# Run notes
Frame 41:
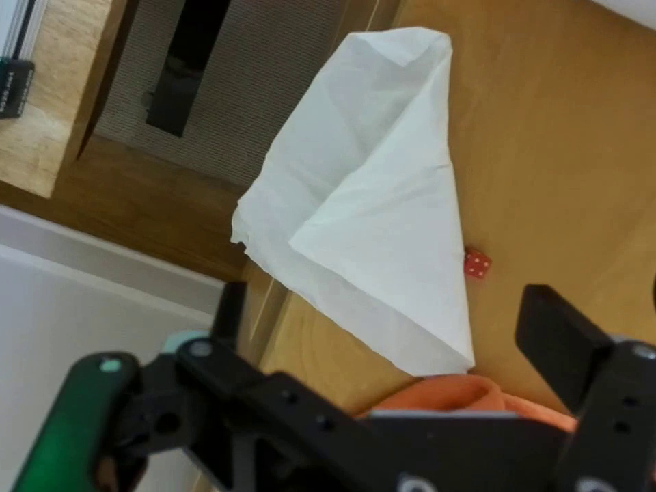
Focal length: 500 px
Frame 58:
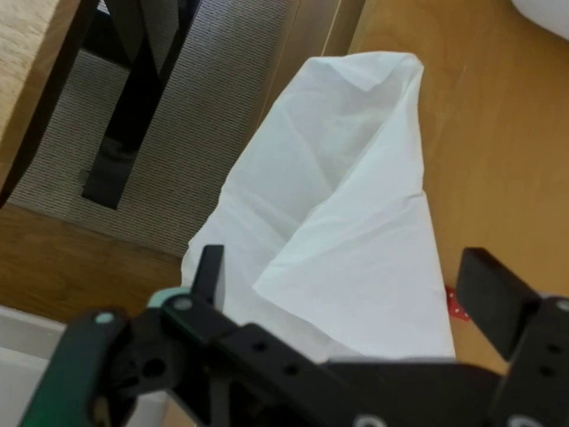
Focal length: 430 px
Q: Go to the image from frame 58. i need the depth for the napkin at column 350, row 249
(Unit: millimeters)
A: 239 millimeters.
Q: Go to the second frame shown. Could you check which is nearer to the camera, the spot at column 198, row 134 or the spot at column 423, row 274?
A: The spot at column 423, row 274.
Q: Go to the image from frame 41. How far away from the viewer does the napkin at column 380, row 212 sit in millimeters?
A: 320 millimeters.
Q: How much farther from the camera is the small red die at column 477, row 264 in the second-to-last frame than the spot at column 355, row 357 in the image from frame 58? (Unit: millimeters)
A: 94 millimeters.
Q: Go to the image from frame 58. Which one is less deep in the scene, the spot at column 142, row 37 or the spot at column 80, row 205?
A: The spot at column 142, row 37.
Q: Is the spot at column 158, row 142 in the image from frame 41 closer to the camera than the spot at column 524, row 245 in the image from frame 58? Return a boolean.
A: False
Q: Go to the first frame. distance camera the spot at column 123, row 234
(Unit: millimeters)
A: 1083 millimeters.
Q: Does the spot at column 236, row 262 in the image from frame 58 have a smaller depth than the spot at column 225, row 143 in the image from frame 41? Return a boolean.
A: True
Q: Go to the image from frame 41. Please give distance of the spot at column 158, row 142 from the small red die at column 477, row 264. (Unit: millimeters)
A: 849 millimeters.
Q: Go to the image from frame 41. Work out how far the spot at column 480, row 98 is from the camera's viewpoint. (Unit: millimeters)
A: 326 millimeters.
